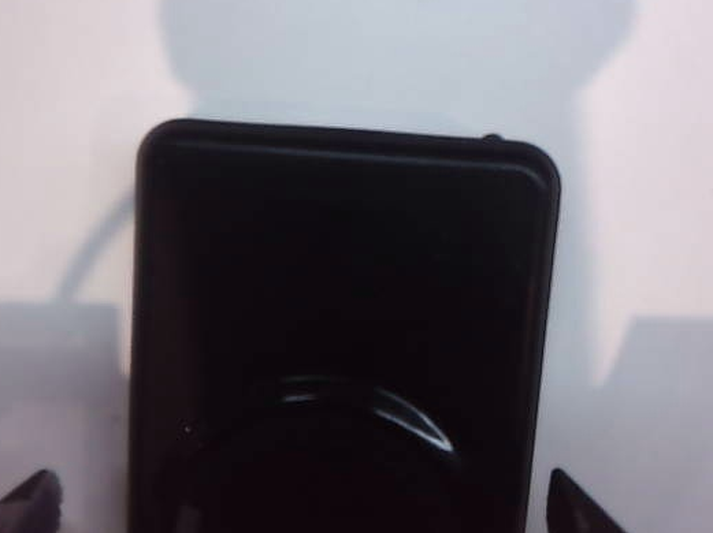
Figure out the distance from the fingertips to the power bank near (345, 353). Answer in cm. No need to be exact.
About 2 cm.
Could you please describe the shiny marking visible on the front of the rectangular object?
A curved, arc-shaped highlight
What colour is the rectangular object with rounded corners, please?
Black
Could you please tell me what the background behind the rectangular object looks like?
A pale, plain surface with shadows
